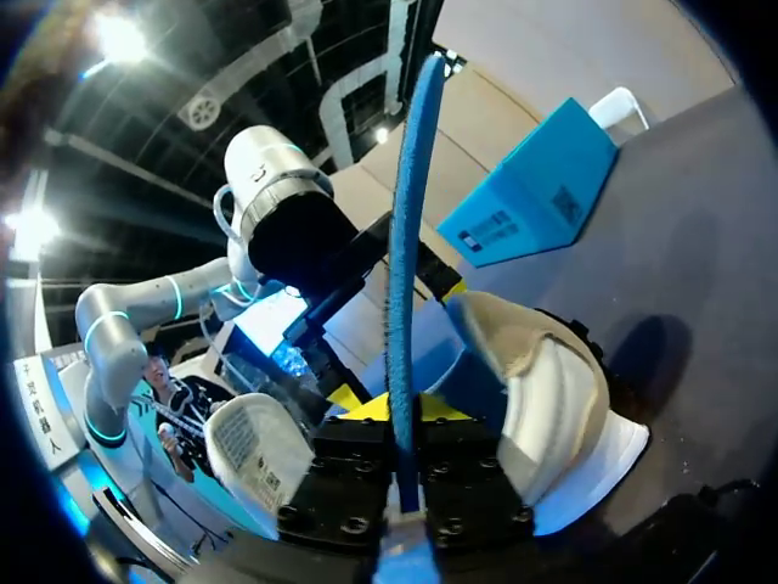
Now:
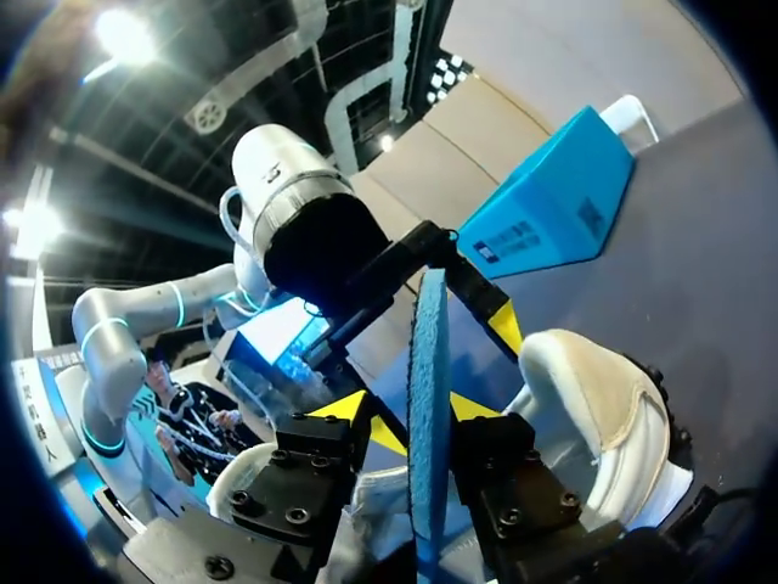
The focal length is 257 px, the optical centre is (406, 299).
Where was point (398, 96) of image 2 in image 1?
[392, 89]
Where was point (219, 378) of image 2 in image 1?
[217, 372]
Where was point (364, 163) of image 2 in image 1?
[359, 155]
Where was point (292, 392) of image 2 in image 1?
[290, 384]
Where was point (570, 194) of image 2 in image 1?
[545, 183]
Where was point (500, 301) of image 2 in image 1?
[452, 279]
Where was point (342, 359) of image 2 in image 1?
[318, 335]
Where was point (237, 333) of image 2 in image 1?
[234, 326]
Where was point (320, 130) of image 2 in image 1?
[315, 123]
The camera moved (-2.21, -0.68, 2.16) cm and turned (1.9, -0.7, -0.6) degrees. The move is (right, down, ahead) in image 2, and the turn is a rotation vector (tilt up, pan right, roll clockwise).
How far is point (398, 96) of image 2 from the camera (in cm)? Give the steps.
In image 1: (392, 89)
Lens distortion: too large to triangulate
Depth ≈ 437.8 cm
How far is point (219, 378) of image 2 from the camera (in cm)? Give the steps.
In image 1: (217, 372)
Lens distortion: too large to triangulate
Depth ≈ 206.5 cm
